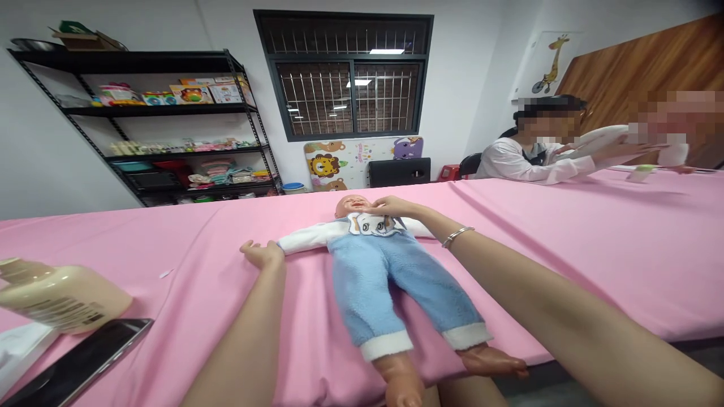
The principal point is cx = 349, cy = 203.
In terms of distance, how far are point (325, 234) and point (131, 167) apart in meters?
2.752

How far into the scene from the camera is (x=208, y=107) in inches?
68.13

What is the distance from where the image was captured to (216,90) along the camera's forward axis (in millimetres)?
1574

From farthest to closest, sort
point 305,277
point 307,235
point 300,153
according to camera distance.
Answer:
point 300,153 > point 307,235 > point 305,277

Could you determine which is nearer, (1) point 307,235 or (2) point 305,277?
(2) point 305,277

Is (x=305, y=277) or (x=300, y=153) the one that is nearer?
(x=305, y=277)

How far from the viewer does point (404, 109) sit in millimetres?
2360

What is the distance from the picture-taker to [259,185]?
221.2cm

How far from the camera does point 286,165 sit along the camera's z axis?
2.266m

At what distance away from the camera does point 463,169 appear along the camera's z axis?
1279 mm

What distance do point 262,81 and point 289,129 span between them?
611mm

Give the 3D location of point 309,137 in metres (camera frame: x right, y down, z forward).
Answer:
(-0.522, -1.126, 2.327)

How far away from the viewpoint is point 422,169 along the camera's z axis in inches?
97.83

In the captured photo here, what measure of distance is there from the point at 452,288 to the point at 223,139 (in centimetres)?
266.2

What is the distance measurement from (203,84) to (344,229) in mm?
2277

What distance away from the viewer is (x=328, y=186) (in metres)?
2.355

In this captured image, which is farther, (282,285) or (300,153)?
(300,153)

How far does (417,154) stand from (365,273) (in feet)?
8.733

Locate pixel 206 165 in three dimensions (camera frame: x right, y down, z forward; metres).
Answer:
(-1.753, -0.603, 2.203)

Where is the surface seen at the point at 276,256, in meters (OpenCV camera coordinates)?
(-0.140, 0.136, 0.345)

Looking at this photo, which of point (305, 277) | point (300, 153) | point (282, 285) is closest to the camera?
point (282, 285)

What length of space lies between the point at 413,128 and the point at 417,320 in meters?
2.694

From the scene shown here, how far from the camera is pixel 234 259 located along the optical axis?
42.4 centimetres
